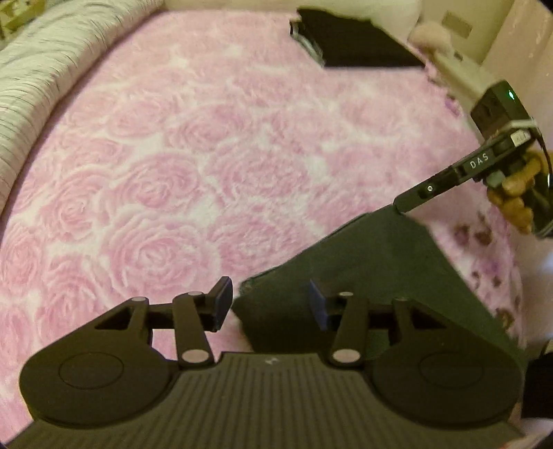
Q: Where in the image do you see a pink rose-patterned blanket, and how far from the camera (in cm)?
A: (214, 165), 34.5 cm
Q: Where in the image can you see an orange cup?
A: The camera can't see the orange cup from here.
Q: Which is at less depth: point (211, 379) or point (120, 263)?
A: In this photo, of point (211, 379) and point (120, 263), the one closer to the camera is point (211, 379).
